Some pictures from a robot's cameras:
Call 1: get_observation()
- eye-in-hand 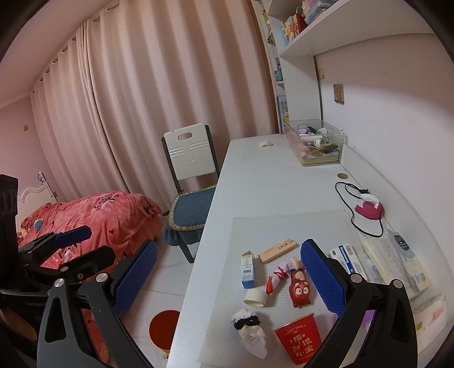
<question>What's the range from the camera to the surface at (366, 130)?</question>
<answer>Its depth is about 436mm.</answer>
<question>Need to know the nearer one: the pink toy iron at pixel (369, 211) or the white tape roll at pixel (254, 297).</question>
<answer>The white tape roll, by the look of it.</answer>
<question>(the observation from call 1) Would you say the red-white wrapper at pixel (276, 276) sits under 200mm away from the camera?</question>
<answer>no</answer>
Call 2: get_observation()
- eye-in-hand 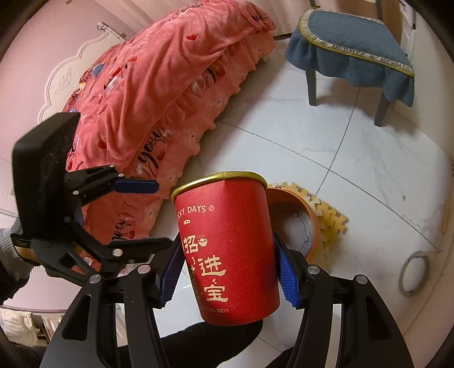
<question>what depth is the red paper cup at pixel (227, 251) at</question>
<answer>It's roughly 79mm from the lens.</answer>
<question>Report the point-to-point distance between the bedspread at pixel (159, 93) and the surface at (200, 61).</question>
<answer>Best guess: 216mm.</answer>
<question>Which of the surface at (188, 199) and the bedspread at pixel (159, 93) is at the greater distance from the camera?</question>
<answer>The bedspread at pixel (159, 93) is further away.</answer>
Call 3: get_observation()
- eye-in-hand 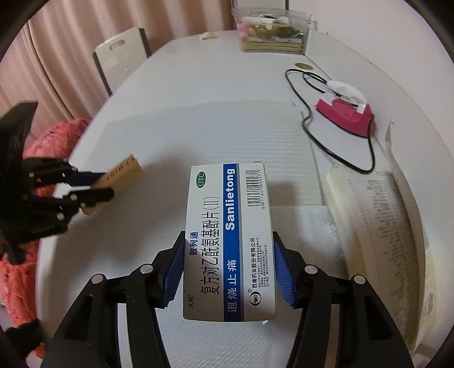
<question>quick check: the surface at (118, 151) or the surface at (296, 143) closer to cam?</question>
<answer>The closer one is the surface at (296, 143).</answer>
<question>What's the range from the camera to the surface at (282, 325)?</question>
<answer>The surface at (282, 325) sits about 104mm away.</answer>
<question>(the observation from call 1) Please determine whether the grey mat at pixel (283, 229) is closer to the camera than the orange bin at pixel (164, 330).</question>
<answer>yes</answer>
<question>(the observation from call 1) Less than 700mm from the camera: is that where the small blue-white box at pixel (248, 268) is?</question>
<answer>yes</answer>
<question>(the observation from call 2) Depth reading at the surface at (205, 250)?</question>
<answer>The surface at (205, 250) sits about 81mm away.</answer>
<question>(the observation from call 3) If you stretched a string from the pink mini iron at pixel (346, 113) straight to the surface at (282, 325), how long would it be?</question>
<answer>261mm or so.</answer>
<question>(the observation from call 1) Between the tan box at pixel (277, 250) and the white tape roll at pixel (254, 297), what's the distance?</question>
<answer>They're about 139mm apart.</answer>
